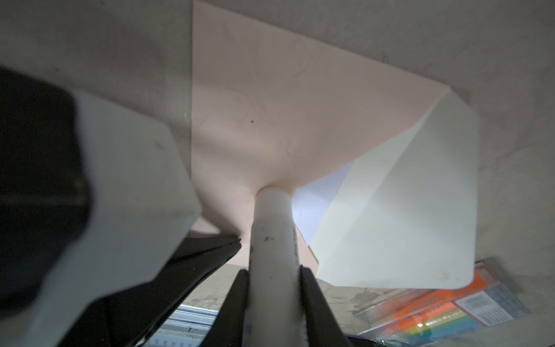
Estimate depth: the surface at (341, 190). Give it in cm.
11.9
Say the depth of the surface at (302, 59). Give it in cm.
8.1
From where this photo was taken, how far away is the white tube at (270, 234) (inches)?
3.7
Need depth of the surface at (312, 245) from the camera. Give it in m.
0.149
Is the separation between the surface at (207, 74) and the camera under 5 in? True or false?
True.
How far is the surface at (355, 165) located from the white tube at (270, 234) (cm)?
5.9
